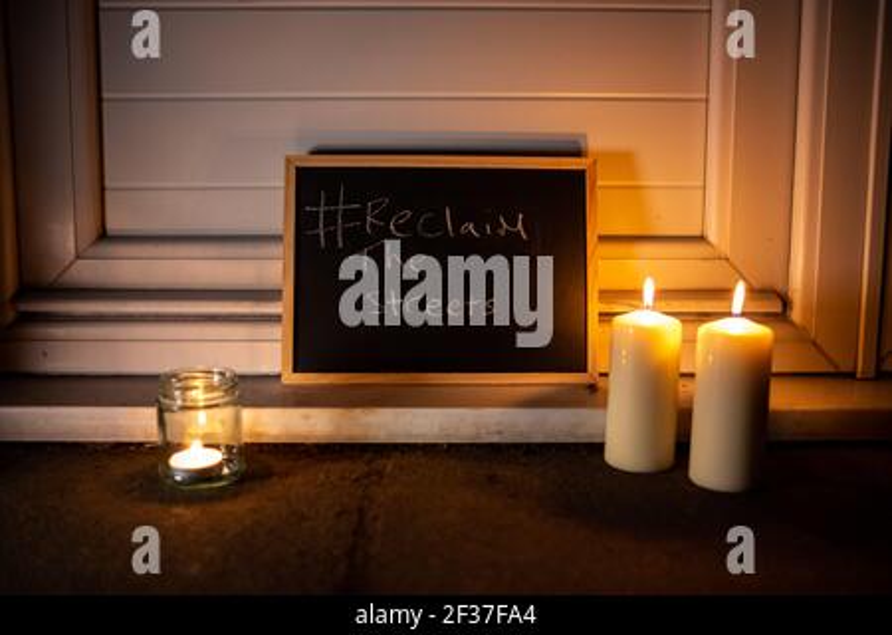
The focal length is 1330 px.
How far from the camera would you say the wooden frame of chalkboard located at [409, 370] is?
Maybe 50.3 in.
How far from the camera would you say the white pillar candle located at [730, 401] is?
Maybe 44.1 in.
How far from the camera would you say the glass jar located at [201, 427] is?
Maybe 46.1 in.
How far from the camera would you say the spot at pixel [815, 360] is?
Maybe 52.7 in.
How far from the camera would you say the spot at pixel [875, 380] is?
Maybe 52.5 in.
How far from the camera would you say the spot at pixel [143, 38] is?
Maybe 51.8 in.
